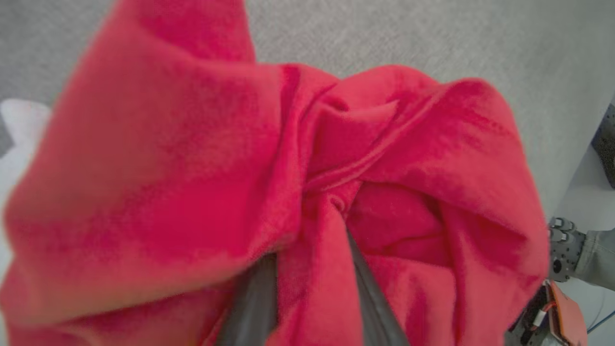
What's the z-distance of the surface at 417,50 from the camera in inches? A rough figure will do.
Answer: 5
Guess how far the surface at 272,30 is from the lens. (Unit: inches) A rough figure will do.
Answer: 4
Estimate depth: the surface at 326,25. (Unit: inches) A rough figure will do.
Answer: 4
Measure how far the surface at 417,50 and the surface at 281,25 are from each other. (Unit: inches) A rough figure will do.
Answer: 3
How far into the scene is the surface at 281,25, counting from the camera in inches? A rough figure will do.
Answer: 4
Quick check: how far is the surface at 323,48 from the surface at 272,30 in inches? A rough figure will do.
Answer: 1
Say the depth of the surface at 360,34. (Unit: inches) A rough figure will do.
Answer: 5
